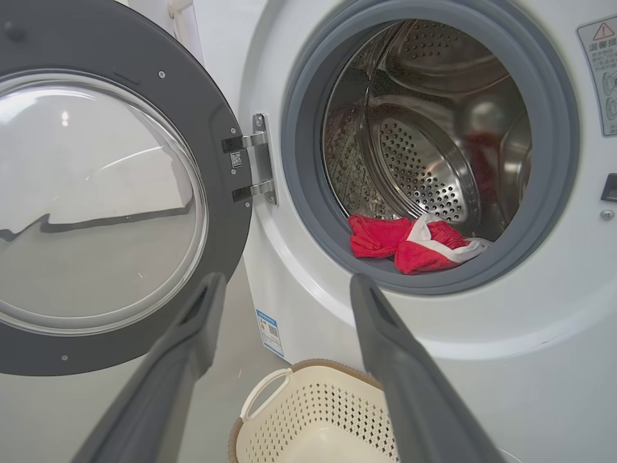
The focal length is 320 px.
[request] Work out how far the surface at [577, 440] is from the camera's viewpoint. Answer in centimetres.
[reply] Around 31.6 centimetres
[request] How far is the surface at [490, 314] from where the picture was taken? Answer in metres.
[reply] Around 0.351 metres
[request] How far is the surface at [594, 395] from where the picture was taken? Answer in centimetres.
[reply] Around 29.3 centimetres
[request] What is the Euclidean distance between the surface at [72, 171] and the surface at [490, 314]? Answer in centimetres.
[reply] Around 47.9 centimetres
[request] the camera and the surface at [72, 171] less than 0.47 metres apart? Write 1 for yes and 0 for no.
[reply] 1
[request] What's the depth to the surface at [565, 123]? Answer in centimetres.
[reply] Around 25.7 centimetres
